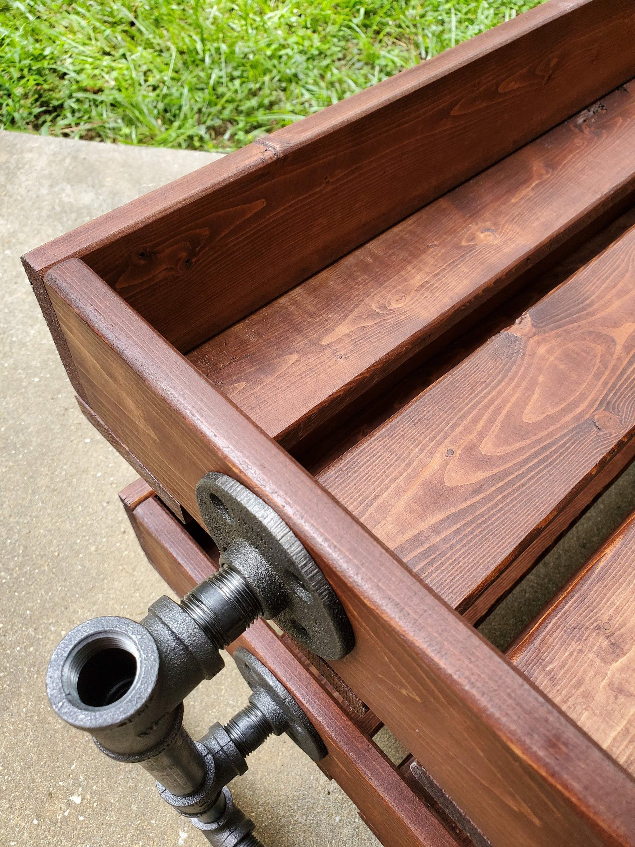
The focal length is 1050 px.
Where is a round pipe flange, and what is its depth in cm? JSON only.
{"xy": [274, 566], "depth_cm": 39.7}
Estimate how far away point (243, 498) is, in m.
0.386
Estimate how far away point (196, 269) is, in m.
0.529
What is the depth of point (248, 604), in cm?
40.9
